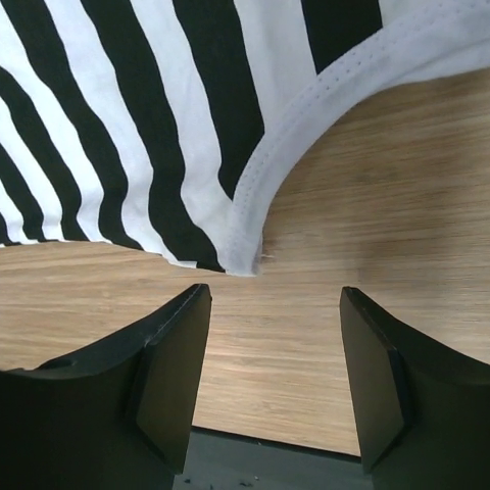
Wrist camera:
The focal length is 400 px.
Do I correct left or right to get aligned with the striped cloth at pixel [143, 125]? left
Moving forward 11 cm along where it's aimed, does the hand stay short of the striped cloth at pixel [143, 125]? no
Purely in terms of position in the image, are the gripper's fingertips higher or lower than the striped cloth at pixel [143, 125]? lower
